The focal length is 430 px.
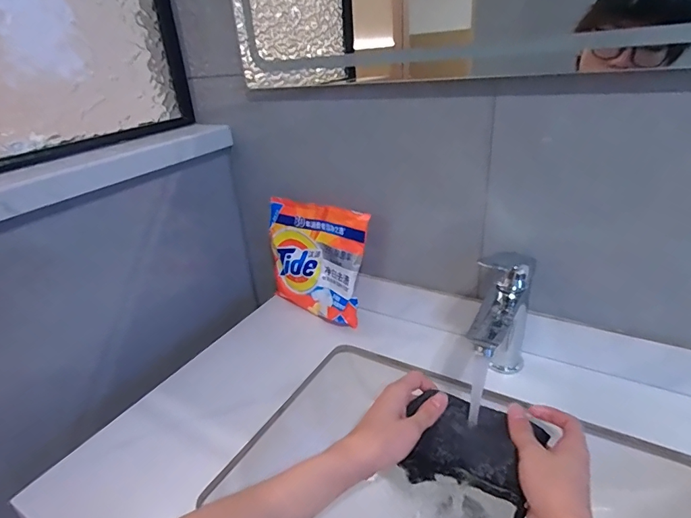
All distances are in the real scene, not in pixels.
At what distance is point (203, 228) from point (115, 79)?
0.862 feet

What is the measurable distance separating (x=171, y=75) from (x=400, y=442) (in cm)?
66.6

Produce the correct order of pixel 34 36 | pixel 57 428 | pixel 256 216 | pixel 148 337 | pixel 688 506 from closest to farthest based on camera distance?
1. pixel 688 506
2. pixel 34 36
3. pixel 57 428
4. pixel 148 337
5. pixel 256 216

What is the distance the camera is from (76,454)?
0.49m

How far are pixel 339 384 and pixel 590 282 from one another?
1.199 ft

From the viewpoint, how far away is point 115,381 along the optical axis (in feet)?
2.10

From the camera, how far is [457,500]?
550mm

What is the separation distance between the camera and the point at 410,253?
67.3 centimetres

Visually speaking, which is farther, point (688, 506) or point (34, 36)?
point (34, 36)

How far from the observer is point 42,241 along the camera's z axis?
1.676 feet

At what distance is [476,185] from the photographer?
592 mm

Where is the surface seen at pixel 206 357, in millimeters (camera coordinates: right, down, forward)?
(-212, 149, 640)

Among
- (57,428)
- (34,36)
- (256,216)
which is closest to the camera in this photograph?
(34,36)

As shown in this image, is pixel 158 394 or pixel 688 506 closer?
pixel 688 506

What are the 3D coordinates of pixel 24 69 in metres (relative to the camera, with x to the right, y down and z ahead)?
(-0.408, -0.240, 0.524)

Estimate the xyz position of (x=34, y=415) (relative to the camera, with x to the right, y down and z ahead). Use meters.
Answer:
(-0.420, 0.211, 0.559)

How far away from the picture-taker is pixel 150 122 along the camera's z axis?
0.69m

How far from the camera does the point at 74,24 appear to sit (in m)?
0.58

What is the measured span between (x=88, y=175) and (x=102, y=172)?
19 millimetres

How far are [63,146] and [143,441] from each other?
40.7cm

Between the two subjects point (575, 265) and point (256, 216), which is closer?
point (575, 265)

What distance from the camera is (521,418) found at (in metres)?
0.46

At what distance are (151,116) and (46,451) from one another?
52.6cm
